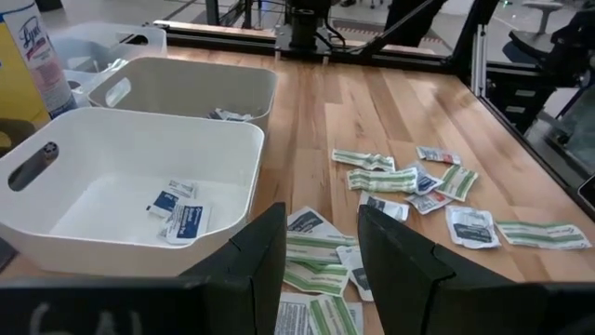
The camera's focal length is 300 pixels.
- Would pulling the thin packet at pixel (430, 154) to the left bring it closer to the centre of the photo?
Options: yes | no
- yes
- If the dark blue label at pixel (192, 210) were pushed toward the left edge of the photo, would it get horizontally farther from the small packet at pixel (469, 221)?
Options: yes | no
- yes
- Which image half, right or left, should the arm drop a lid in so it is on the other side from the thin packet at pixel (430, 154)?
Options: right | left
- left
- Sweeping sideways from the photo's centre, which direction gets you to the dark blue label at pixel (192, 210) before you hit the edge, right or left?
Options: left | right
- left
